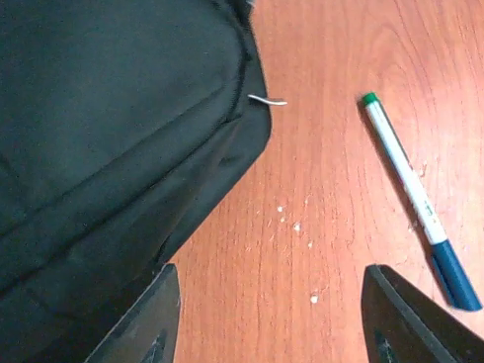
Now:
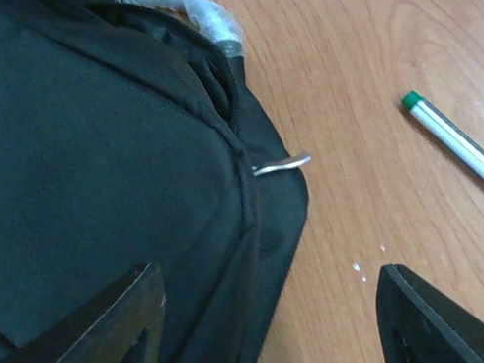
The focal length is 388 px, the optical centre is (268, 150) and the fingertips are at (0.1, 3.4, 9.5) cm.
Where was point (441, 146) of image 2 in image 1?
[377, 142]
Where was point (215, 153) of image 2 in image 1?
[230, 48]
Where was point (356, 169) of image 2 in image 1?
[308, 134]
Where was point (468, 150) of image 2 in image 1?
[396, 150]
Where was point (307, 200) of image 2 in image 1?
[268, 138]
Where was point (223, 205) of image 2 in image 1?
[223, 89]
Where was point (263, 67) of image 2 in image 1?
[264, 24]
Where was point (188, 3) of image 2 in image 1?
out of view
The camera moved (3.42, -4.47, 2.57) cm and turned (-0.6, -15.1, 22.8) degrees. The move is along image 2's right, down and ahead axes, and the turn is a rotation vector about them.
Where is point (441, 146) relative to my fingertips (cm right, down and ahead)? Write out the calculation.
Same point in image 1: (377, 142)
Lens distortion: small
Without the rotation = (377, 142) rotated by (0.6, 15.1, -22.8) degrees = (482, 69)
Parallax in y = 69 - 146 = -77 px
Pixels from centre = 69 - 150 = -81 px
Depth = (focal length · move down - pixels from centre · move ahead) / parallax = (388 · (-4.47) - (-81) · 2.57) / (-77) = (-1734.36 - (-208.17)) / (-77) = -1526.19 / (-77) = 19.8 cm
Right of the camera = (x - centre x) · depth / focal length = (441 - 268) · 19.8 / 388 = 8.8 cm
Down from the camera = (y - centre y) · depth / focal length = (146 - 150) · 19.8 / 388 = -0.2 cm
From the fingertips = (right, down, depth) - fingertips = (8.8, -0.2, 19.8) - (0.1, 3.4, 9.5) = (8.7, -3.6, 10.3) cm
Would closing now pinch that exact spot? no
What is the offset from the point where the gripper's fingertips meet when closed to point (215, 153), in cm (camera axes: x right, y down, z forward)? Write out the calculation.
Same point in image 1: (230, 48)
Lens distortion: small
Without the rotation = (230, 48) rotated by (0.6, 15.1, -22.8) degrees = (293, 47)
Parallax in y = 47 - 153 = -106 px
Pixels from centre = 47 - 150 = -103 px
Depth = (focal length · move down - pixels from centre · move ahead) / parallax = (388 · (-4.47) - (-103) · 2.57) / (-106) = (-1734.36 - (-264.71)) / (-106) = -1469.65 / (-106) = 13.9 cm
Right of the camera = (x - centre x) · depth / focal length = (215 - 268) · 13.9 / 388 = -1.9 cm
Down from the camera = (y - centre y) · depth / focal length = (153 - 150) · 13.9 / 388 = 0.1 cm
From the fingertips = (right, down, depth) - fingertips = (-1.9, 0.1, 13.9) - (0.1, 3.4, 9.5) = (-2.0, -3.3, 4.4) cm
Would closing now pinch that exact spot? no
